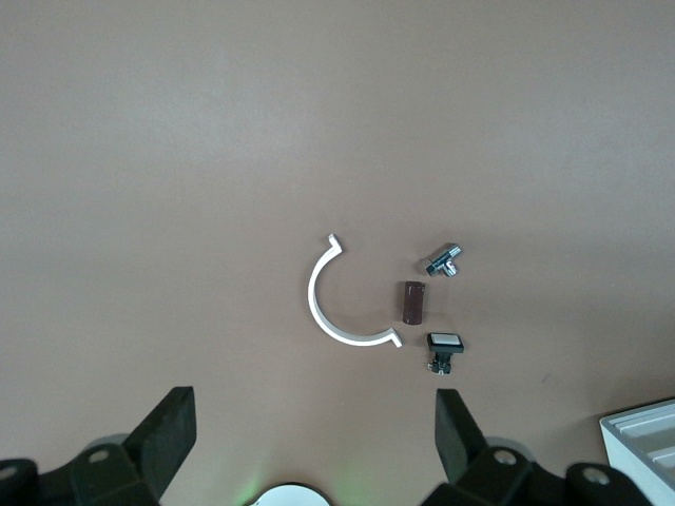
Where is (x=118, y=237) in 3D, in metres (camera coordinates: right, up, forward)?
(-0.343, 0.031, 0.627)

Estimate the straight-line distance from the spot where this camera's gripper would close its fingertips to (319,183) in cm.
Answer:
46.7

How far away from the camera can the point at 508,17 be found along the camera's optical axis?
21.45 inches

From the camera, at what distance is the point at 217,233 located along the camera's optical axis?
0.62 metres

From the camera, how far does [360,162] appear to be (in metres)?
0.59

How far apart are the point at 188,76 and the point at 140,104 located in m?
0.08

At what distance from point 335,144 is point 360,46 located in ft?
0.44

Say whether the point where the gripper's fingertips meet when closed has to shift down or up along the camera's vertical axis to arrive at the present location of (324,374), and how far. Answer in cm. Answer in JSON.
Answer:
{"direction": "down", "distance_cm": 12.7}

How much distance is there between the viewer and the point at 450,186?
1.943ft

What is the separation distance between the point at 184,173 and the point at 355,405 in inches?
17.84

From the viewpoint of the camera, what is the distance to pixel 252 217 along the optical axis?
61.3cm

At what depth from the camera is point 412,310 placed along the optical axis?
0.61 metres

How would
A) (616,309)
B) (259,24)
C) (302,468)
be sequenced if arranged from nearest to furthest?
1. (259,24)
2. (616,309)
3. (302,468)

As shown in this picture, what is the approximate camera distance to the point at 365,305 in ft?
2.08

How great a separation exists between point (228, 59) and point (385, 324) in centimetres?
45.0

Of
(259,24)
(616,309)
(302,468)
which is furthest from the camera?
(302,468)

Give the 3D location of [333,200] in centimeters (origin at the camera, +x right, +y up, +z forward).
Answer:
(-1.0, 8.3, 60.3)

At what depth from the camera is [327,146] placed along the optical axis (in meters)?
0.59

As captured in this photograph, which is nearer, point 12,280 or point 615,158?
point 615,158

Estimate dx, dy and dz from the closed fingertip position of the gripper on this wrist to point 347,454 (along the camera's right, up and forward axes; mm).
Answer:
(22, -272, 525)

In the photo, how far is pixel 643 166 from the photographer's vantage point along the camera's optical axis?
0.58 m

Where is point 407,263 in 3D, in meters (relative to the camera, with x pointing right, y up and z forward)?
(0.101, -0.008, 0.618)

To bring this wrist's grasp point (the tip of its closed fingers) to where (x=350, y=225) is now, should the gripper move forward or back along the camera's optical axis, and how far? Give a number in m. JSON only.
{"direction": "forward", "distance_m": 0.445}

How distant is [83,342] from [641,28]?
943mm

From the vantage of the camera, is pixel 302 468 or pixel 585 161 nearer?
pixel 585 161

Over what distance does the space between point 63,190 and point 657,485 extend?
927 mm

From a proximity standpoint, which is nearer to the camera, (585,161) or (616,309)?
(585,161)
